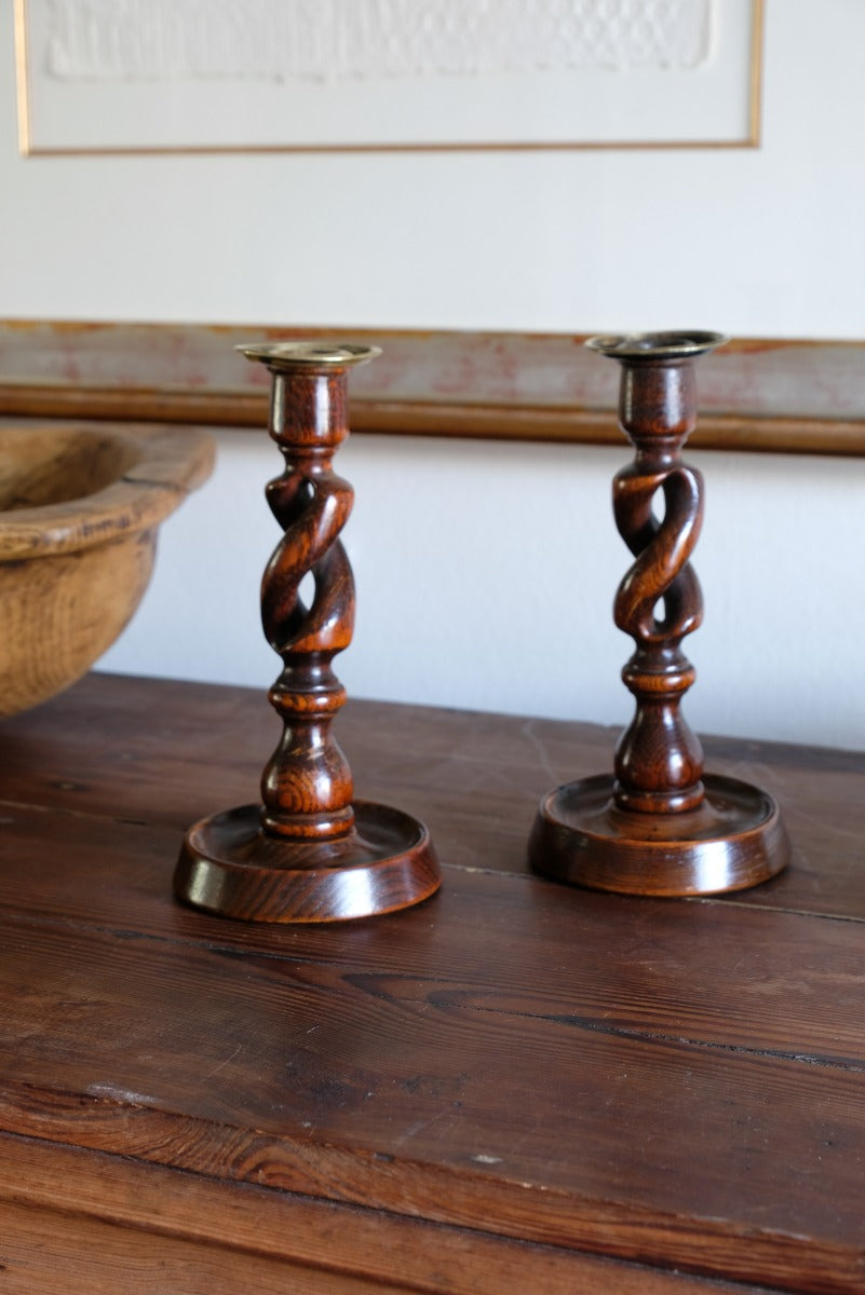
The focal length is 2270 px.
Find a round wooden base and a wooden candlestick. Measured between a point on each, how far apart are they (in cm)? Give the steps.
Round wooden base: at (307, 868), depth ~ 99.0 cm
Wooden candlestick: at (307, 695), depth ~ 98.9 cm
Difference across the image ~ 7.5 cm
Depth difference = 99.0 - 98.9 = 0.1 cm
Total distance = sqrt(difference across the image**2 + depth difference**2) = sqrt(7.5**2 + 0.1**2) = 7.5 cm
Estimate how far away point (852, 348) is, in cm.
121.8
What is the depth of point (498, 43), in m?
1.261
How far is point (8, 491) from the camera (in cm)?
130.9
